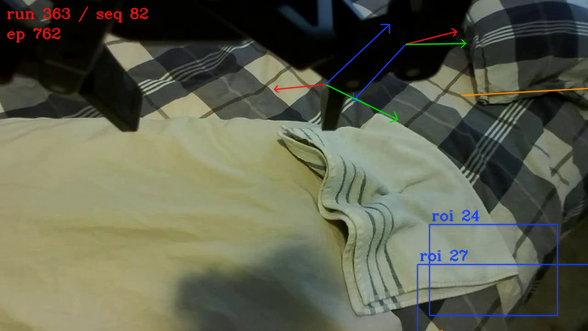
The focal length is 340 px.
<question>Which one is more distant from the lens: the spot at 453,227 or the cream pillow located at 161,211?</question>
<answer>The spot at 453,227</answer>
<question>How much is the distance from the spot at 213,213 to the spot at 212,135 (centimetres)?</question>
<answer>Approximately 14.2 cm</answer>
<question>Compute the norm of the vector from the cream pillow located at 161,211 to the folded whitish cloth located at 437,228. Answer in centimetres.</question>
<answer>Approximately 43.8 cm</answer>
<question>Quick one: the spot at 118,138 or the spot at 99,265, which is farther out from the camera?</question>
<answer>The spot at 118,138</answer>
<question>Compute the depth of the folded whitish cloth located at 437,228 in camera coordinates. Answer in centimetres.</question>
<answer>Approximately 56.9 cm</answer>
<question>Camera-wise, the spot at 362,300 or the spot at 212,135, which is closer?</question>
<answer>The spot at 362,300</answer>
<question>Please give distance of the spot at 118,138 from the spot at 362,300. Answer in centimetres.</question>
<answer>Approximately 41.7 cm</answer>
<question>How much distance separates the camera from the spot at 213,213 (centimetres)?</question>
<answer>Approximately 45.4 cm</answer>
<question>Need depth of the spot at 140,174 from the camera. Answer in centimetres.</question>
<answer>Approximately 47.4 cm</answer>
